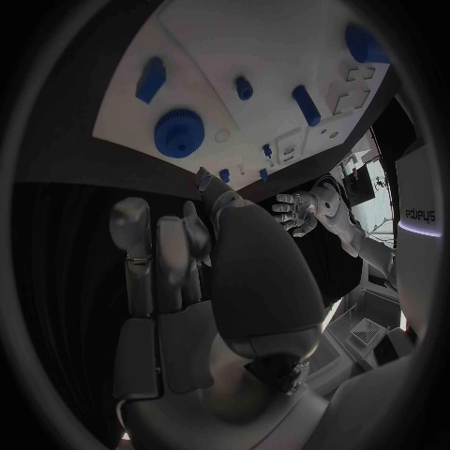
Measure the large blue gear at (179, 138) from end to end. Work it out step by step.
Physical size ≈ 4.7 cm
Endpoints: (179, 110), (179, 157)
Apparent size = 157 − 110 = 47 px
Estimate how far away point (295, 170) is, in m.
0.39
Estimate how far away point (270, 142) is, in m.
0.21
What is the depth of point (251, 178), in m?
0.35
